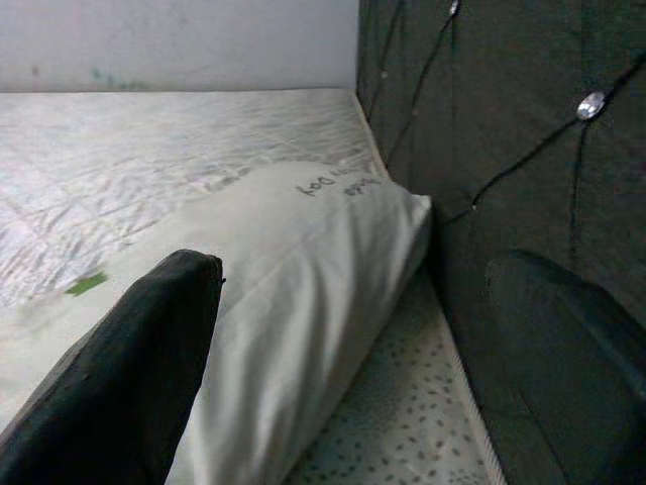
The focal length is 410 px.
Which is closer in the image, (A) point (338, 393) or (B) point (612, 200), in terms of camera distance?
(B) point (612, 200)

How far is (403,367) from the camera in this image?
49.3cm

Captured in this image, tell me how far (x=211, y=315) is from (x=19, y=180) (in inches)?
39.29

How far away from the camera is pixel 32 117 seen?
45.09 inches

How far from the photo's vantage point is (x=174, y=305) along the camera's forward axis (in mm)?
73

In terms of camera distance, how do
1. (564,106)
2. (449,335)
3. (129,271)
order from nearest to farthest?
1. (564,106)
2. (129,271)
3. (449,335)

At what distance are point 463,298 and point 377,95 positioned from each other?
2.049 ft

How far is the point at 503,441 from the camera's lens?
15.51 inches

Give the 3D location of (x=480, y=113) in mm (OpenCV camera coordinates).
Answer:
(163, -130, 434)

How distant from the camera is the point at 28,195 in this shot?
0.819 metres

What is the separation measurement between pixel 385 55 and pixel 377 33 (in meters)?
0.110

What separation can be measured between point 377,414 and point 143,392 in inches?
16.80

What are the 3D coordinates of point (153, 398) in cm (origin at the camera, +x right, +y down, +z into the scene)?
(-2.8, 2.6, 6.7)

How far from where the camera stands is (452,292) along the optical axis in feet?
1.722

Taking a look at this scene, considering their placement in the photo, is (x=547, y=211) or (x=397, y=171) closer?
(x=547, y=211)

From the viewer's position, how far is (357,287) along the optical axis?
426 millimetres

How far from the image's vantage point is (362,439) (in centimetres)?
42.6

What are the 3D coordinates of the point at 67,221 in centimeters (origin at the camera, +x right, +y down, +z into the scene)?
(-46.9, -3.0, 74.9)

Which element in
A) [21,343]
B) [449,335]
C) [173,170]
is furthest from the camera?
[173,170]

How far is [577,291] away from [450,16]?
0.528m

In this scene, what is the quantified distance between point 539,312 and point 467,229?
0.413 m

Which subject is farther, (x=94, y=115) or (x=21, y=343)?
(x=94, y=115)

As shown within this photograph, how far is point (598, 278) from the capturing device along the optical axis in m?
0.268
